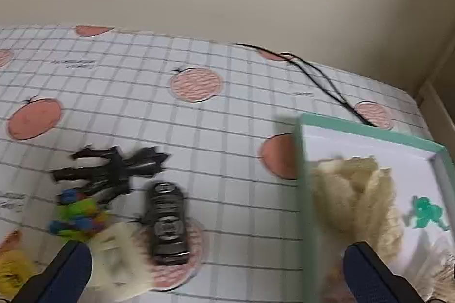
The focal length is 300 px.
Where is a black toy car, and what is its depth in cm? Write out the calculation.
Location: (163, 217)
Edge pixels: (145, 225), (185, 221)
Apparent span = sqrt((185 - 145)^2 + (225 - 221)^2) = 40 px
Physical span ≈ 3.1 cm
Distance from the camera = focal length * physical span / apparent span = 300 * 3.1 / 40 = 23.2 cm
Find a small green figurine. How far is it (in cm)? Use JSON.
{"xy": [426, 211], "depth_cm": 27.6}
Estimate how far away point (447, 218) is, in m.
0.289
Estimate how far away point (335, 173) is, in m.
0.279
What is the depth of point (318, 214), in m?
0.270
